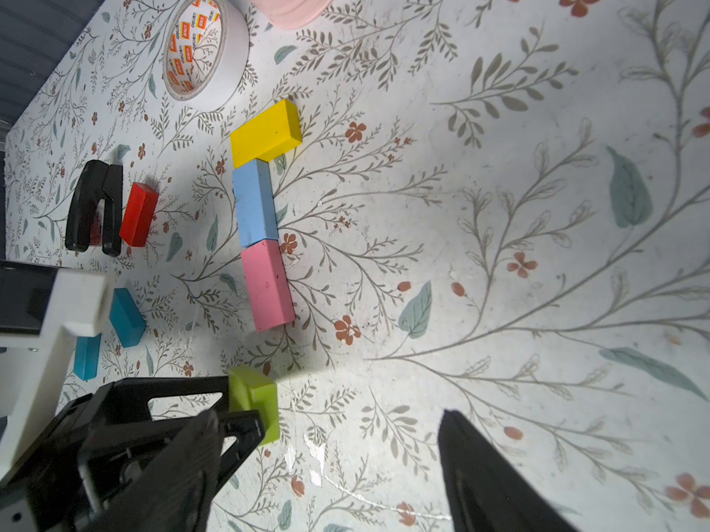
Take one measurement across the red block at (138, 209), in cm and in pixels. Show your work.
Actual size ≈ 6.5 cm
Edge pixels: (129, 246), (146, 184)
Apparent size = √((146 - 129)² + (246 - 184)²) = 64 px
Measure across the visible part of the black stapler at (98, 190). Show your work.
Actual size ≈ 9.2 cm
Edge pixels: (92, 244), (102, 161)
Apparent size = √((102 - 92)² + (244 - 161)²) = 84 px
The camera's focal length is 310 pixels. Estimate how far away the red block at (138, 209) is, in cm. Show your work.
Distance = focal length · actual size / apparent size = 310 · 6.5 / 64 = 31.5 cm
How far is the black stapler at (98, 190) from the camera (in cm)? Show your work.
Distance = focal length · actual size / apparent size = 310 · 9.2 / 84 = 34.0 cm
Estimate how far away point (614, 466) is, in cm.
13.7
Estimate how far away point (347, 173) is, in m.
0.22
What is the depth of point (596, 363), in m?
0.14
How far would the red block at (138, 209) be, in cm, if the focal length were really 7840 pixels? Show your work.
Distance = focal length · actual size / apparent size = 7840 · 6.5 / 64 = 796.2 cm
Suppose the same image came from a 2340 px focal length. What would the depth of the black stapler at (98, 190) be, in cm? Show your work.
Distance = focal length · actual size / apparent size = 2340 · 9.2 / 84 = 256.3 cm
